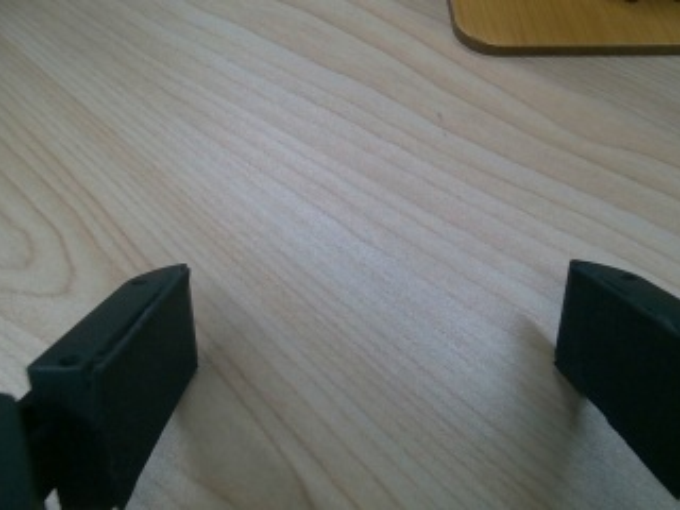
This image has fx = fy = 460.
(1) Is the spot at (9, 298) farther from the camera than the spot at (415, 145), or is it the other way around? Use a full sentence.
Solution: From the camera's viewpoint, the farther of the spot at (9, 298) and the spot at (415, 145) is the spot at (415, 145).
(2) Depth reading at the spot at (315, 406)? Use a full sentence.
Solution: Relative to the camera, the spot at (315, 406) sits at a depth of 9.7 centimetres.
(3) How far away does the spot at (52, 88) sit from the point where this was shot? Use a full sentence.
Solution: The distance from the camera to the spot at (52, 88) comes out to 14.2 centimetres.
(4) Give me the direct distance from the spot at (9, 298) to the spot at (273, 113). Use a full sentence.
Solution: Taking depth into account, the spot at (9, 298) and the spot at (273, 113) are 8.3 centimetres apart.
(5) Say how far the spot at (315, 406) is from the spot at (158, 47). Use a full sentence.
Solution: As the crow flies, the spot at (315, 406) to the spot at (158, 47) is 12.6 centimetres.
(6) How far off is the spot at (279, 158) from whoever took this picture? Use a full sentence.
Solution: The spot at (279, 158) has a depth from the camera of 12.9 centimetres.
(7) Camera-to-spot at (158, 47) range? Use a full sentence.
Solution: The spot at (158, 47) is at a depth of 15.1 centimetres.
